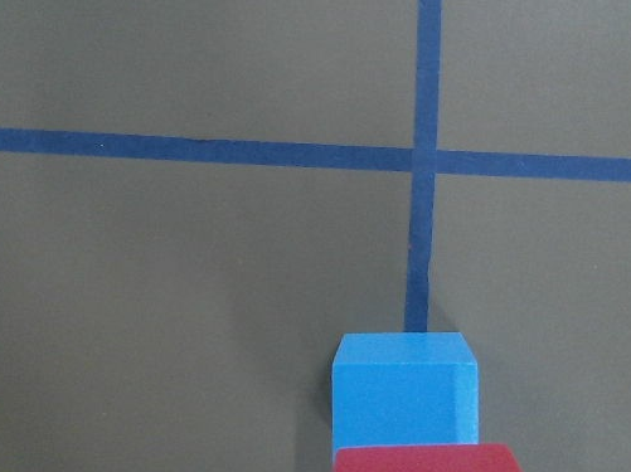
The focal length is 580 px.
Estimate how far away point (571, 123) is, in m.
0.248
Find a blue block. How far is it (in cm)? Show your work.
Location: (404, 387)
Opposite edges: (333, 394), (477, 391)
Apparent span = √((477 − 333)² + (394 − 391)²) = 144 px
Actual span ≈ 4.9 cm
Depth = focal length × actual span ÷ apparent span = 580 × 4.9 ÷ 144 = 19.7 cm
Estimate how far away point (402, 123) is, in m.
0.248
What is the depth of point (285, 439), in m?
0.252
